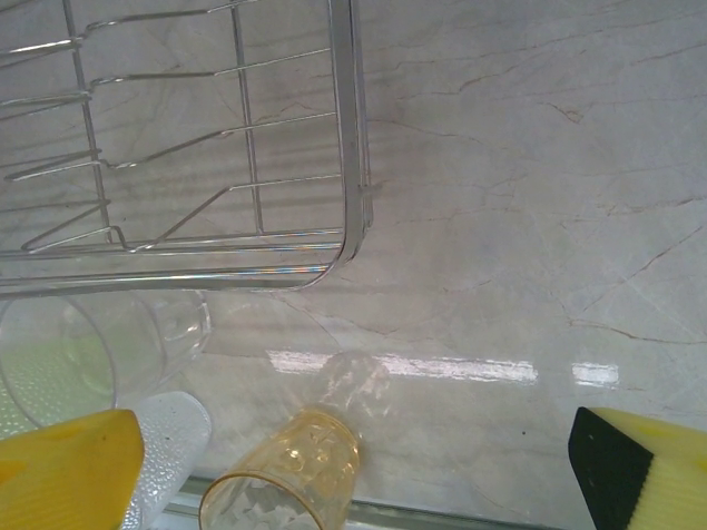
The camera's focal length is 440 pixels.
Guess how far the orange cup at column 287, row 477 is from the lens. 21.0 centimetres
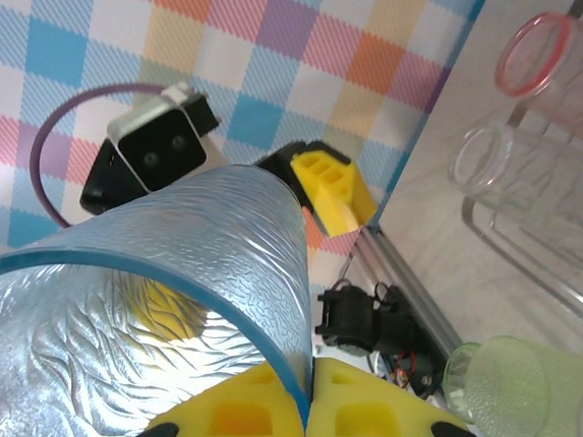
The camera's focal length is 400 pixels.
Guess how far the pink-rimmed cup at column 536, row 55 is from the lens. 29.0 centimetres
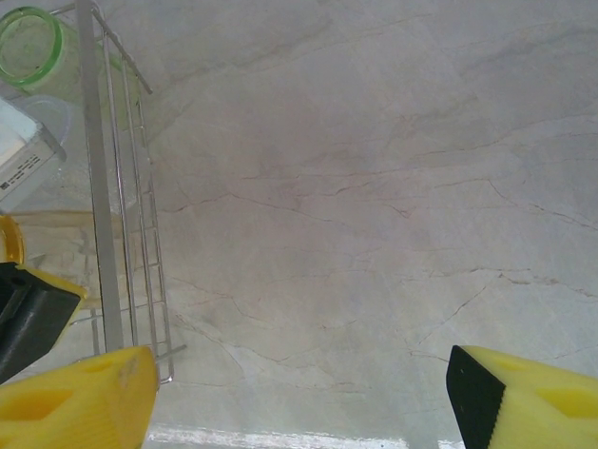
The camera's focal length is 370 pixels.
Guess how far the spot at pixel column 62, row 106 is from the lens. 24.4 centimetres
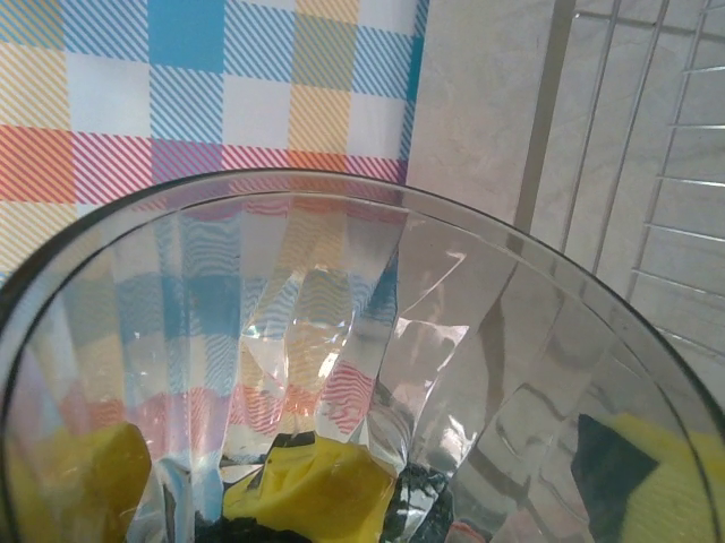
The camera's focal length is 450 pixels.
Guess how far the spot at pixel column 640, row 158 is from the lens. 30.8 centimetres
